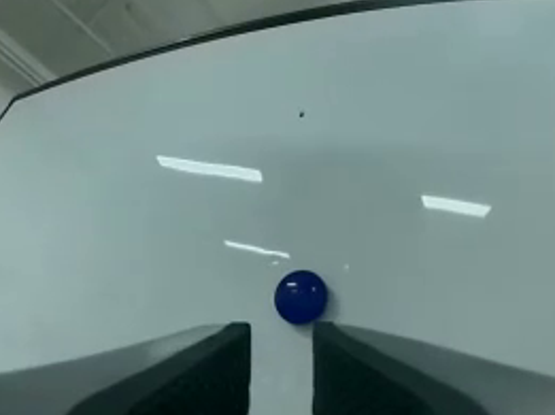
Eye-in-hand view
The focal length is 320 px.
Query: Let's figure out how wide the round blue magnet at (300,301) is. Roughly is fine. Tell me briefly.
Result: Approximately 29 millimetres.
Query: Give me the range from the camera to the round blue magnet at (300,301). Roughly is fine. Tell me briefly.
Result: Roughly 163 millimetres.
